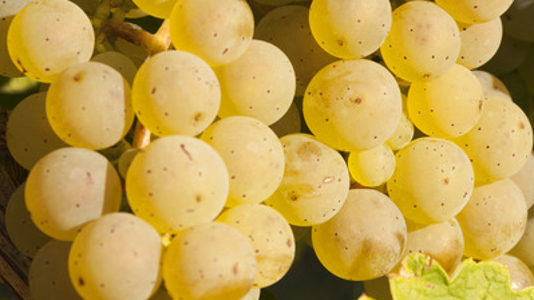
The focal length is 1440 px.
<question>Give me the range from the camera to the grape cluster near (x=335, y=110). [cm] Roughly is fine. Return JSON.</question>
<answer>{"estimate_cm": 21}</answer>
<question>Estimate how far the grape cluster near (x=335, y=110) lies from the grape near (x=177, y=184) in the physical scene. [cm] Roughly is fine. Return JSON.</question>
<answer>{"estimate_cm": 3}</answer>
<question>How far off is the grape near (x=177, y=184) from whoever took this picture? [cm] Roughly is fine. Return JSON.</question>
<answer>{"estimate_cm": 20}</answer>
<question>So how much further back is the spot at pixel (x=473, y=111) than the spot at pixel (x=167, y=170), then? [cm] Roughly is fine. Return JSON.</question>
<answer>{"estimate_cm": 3}</answer>
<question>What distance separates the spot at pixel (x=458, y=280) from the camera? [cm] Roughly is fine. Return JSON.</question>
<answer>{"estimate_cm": 23}</answer>
